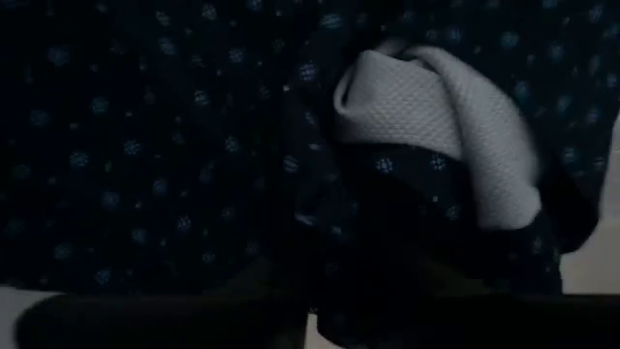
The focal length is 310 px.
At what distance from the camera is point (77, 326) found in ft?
0.117

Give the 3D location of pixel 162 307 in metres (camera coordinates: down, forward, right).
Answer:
(0.015, 0.035, -0.017)

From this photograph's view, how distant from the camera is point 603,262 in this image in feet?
0.810

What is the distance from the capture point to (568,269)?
0.757ft

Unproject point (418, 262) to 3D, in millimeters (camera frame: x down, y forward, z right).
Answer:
(20, 72, 25)

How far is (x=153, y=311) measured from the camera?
0.035 metres

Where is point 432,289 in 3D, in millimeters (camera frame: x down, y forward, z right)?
(21, 59, 23)

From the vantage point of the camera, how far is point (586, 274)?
0.781ft

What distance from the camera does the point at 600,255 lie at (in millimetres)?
247

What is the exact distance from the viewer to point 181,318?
35 mm

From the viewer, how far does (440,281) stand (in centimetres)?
6.3

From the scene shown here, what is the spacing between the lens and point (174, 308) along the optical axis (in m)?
0.035
